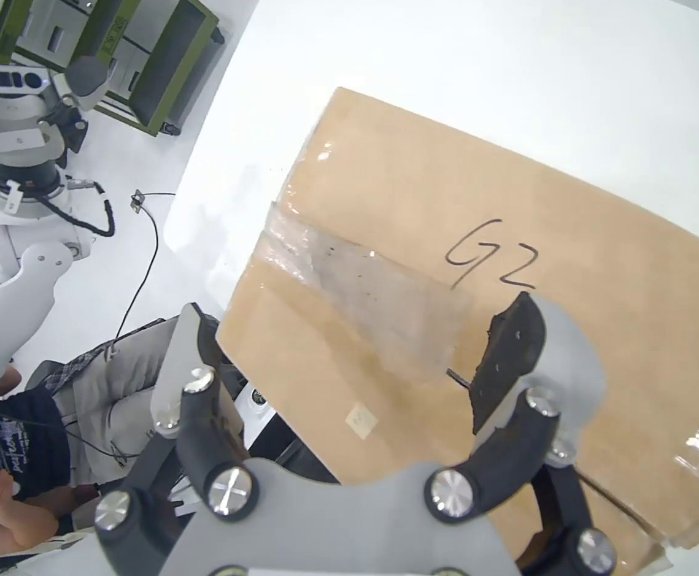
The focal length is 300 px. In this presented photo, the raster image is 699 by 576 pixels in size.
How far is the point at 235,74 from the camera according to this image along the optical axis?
0.485m

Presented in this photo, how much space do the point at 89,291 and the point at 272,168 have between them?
2187mm

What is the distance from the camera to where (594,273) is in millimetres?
134

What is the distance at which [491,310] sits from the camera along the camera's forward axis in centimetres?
15.7

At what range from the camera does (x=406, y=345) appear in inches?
7.10

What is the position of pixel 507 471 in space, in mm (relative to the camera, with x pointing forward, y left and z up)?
(56, -32, -37)

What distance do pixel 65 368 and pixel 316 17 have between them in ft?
3.505

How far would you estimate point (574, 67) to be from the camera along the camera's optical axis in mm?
261

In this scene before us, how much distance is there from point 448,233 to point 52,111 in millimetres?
367

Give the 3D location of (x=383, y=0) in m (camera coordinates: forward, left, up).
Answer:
(0.359, -0.044, 0.374)

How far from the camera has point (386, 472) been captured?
190 mm

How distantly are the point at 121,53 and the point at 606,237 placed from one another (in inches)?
79.76

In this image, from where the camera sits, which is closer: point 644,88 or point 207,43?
point 644,88

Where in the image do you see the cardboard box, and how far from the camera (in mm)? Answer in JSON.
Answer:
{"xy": [438, 223], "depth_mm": 170}

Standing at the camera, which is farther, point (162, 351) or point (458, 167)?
point (162, 351)

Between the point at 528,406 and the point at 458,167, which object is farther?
the point at 458,167

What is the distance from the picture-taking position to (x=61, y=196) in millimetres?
308

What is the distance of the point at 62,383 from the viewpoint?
0.755 m
